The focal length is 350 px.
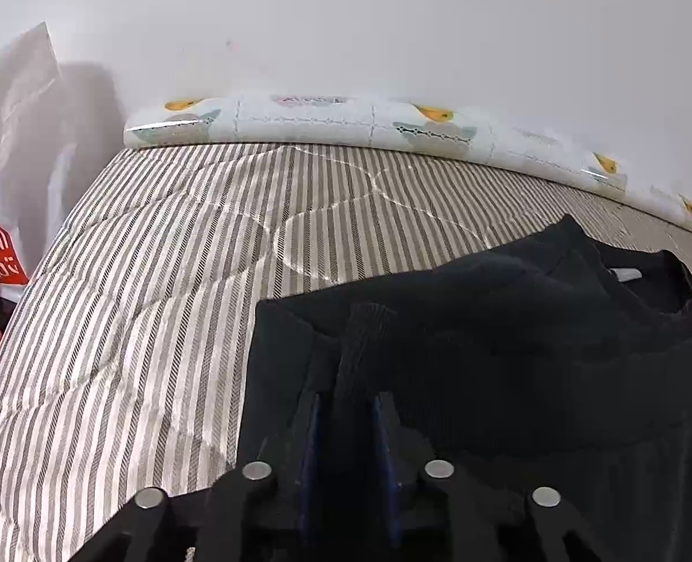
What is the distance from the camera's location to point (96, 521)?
0.293 feet

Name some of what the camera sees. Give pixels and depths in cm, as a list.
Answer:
- black sweater (553, 373): 14.6 cm
- striped mattress (150, 286): 17.5 cm

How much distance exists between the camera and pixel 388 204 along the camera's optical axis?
25.0cm

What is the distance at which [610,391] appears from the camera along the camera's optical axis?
0.143 meters

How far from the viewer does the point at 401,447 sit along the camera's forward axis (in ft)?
0.271

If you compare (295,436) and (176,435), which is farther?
(176,435)

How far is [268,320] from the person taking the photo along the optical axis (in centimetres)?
14.6

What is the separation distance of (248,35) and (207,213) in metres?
0.193

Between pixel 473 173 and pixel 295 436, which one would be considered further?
pixel 473 173

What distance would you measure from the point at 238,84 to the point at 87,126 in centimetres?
16.2

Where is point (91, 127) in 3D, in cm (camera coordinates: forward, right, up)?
(26.8, -25.8, 16.3)

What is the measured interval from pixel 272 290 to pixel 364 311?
0.060 metres

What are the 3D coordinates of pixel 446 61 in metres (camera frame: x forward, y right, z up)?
(0.297, 0.099, 0.223)

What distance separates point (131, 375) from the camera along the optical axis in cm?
13.8

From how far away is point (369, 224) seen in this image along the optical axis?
230 mm

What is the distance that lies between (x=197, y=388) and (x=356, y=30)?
1.059ft

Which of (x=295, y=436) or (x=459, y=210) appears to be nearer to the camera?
(x=295, y=436)

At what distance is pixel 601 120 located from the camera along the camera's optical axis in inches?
12.99
